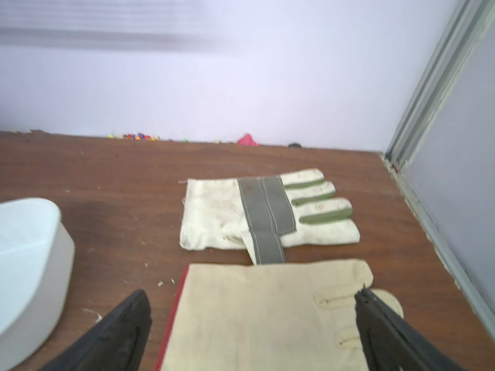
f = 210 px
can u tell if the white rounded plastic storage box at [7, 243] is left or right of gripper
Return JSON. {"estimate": "left"}
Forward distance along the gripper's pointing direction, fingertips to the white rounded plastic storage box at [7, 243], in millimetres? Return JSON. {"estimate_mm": 144}
